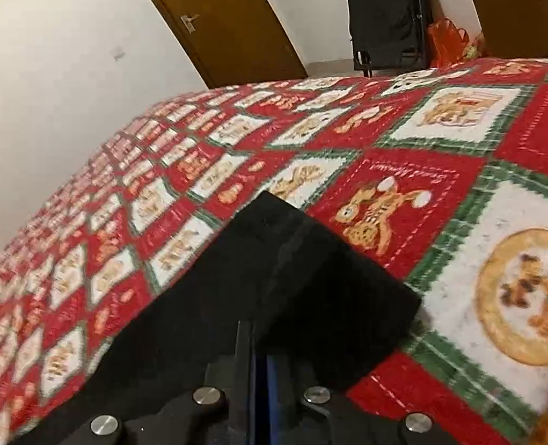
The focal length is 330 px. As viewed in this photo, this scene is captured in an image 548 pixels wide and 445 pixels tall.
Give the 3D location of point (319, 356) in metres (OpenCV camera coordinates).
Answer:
(0.017, 0.048, 0.112)

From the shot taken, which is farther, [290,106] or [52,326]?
[290,106]

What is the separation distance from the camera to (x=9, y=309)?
0.550 m

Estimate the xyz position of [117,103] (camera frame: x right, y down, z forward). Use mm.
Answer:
(-1103, -874, 2071)

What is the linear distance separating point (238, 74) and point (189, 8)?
0.696 m

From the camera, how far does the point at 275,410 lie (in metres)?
0.070

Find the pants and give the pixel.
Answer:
(304, 282)

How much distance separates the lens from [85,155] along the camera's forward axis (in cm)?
202.0

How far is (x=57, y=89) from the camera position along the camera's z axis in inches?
70.43

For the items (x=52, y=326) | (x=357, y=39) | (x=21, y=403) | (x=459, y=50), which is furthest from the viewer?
(x=357, y=39)

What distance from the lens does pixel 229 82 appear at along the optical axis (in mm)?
2494

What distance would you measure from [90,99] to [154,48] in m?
0.609

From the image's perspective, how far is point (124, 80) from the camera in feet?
6.737

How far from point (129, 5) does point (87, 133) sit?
103.4 cm

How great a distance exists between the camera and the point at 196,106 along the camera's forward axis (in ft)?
2.866

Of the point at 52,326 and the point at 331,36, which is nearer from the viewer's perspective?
the point at 52,326

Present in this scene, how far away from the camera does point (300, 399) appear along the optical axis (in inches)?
2.91

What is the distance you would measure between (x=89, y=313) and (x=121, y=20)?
2401mm
